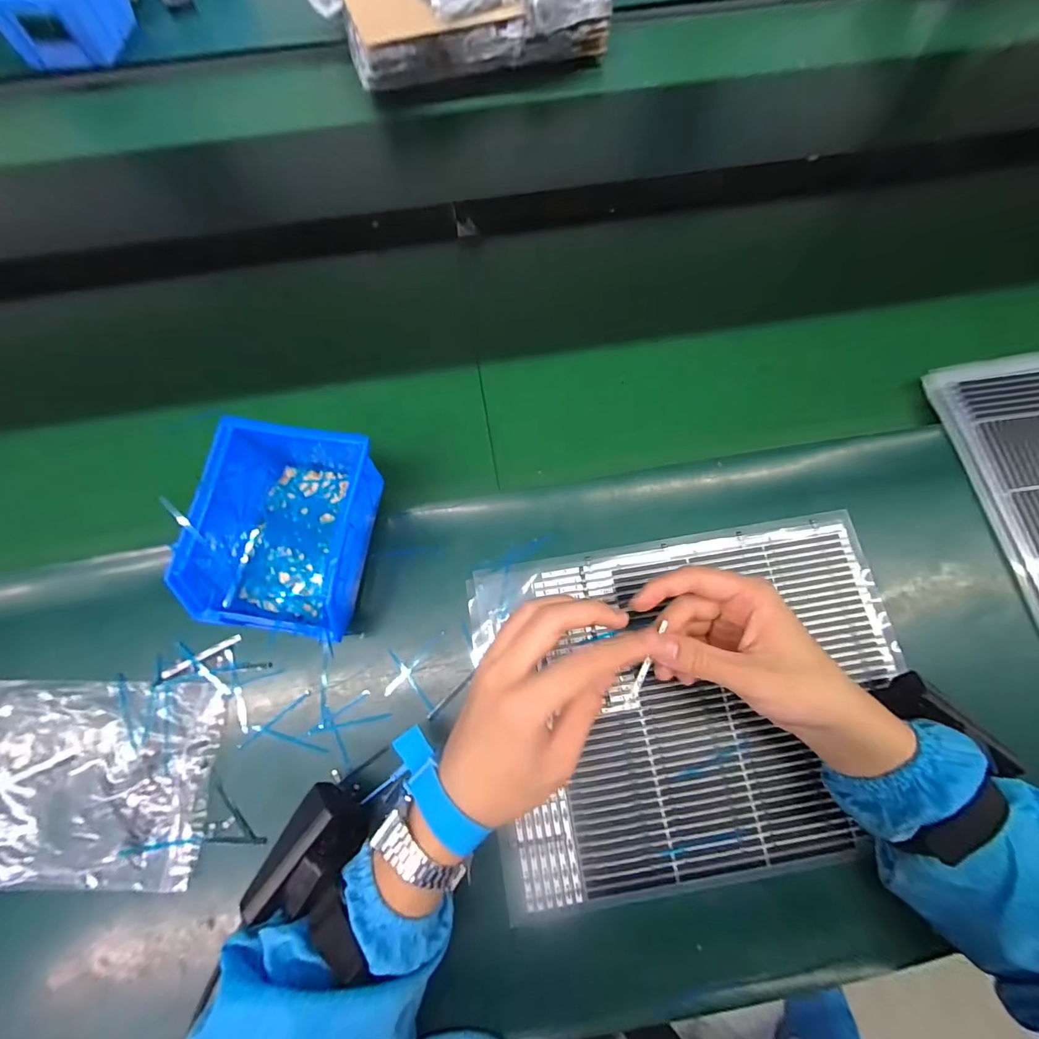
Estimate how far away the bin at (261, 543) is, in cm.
32.8
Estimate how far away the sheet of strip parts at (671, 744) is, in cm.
32.8
